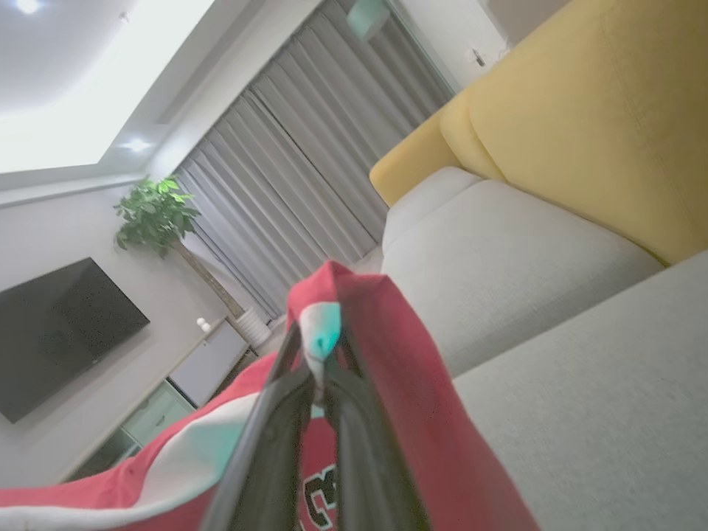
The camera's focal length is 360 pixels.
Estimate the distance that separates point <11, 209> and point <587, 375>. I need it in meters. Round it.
3.5 metres

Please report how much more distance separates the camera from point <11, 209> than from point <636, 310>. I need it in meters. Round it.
Close to 2.0 metres.

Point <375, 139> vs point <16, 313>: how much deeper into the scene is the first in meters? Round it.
It's 1.7 metres deeper.

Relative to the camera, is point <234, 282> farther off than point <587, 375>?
Yes.

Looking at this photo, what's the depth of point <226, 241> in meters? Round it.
Depth: 4.2 metres.

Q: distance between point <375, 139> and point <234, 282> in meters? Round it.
I'd say 2.2 metres.

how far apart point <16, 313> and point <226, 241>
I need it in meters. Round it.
~2.3 metres

